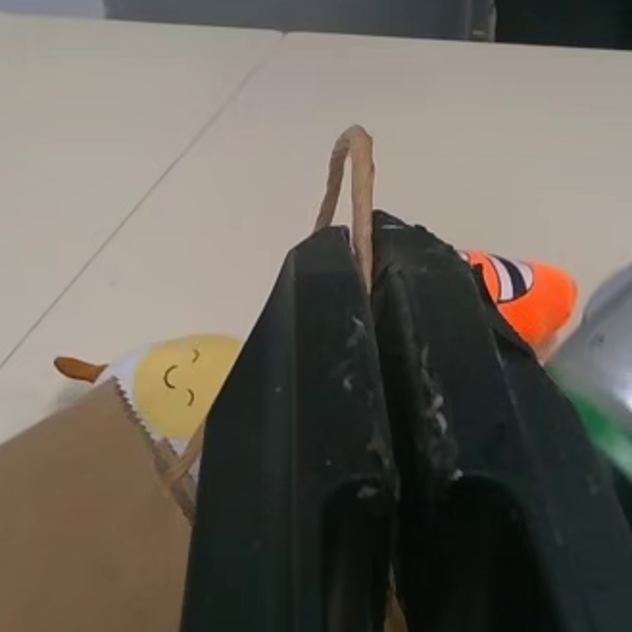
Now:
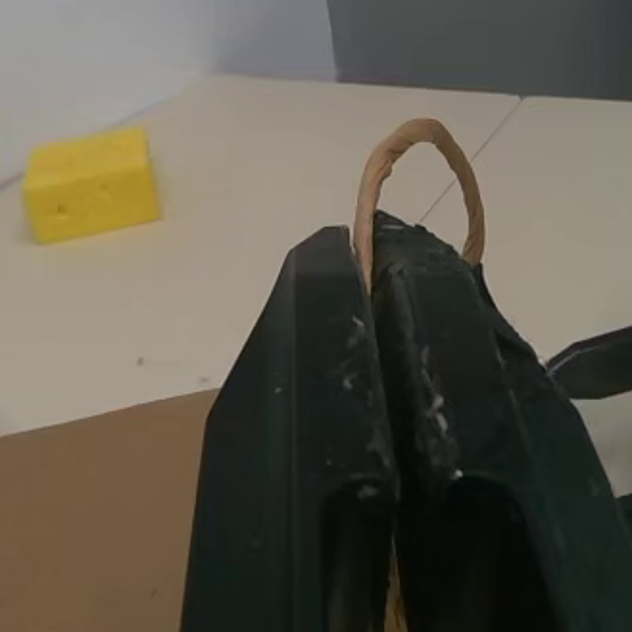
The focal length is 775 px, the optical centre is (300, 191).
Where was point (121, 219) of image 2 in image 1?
out of view
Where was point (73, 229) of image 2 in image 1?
out of view
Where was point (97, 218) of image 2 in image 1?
out of view
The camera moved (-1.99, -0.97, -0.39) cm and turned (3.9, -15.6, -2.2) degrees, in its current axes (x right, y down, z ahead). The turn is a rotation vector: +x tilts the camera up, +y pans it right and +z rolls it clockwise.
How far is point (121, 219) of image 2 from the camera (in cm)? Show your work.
Match in image 1: out of view, so can't triangulate
Depth ≈ 63.9 cm
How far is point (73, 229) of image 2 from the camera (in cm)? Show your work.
Match in image 1: out of view, so can't triangulate
Depth ≈ 64.0 cm
